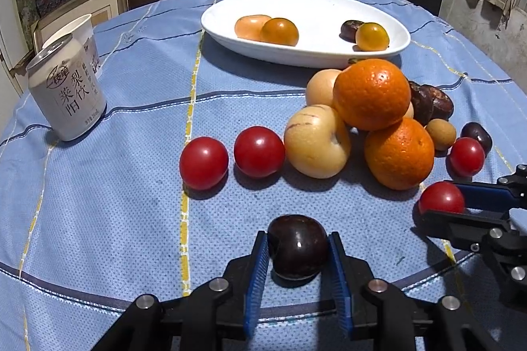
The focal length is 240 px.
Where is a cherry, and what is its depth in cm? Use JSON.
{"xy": [298, 246], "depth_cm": 10.5}
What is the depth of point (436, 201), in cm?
12.8
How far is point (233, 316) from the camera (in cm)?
6.6
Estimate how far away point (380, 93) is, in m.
0.112
